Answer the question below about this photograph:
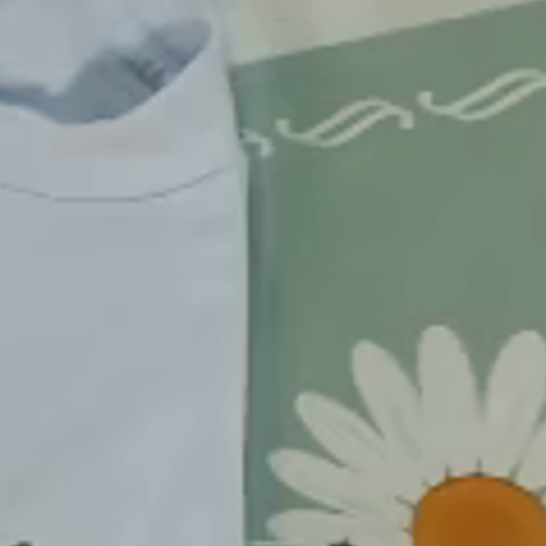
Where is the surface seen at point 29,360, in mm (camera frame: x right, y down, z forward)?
(-72, 26, 307)

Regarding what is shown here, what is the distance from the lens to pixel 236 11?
0.877 ft

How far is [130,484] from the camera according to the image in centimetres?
30.9

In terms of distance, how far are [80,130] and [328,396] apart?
3.87 inches

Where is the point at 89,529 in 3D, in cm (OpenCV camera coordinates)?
(-5.6, 7.9, 31.7)

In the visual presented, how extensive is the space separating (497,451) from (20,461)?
142 mm

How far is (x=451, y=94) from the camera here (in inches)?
10.25

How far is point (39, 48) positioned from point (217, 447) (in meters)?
0.120

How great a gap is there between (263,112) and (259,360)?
0.066 metres

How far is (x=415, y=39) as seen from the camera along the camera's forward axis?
260 mm

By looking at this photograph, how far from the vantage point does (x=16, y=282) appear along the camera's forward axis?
0.302m

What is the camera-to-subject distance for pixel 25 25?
0.281 metres

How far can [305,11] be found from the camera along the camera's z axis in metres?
0.264

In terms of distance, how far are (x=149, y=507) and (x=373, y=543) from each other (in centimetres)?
6.7

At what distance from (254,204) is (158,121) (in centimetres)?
3.3

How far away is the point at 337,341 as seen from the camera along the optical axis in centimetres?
28.2

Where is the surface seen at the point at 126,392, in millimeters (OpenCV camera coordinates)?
(-42, 34, 302)

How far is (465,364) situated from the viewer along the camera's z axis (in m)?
0.274
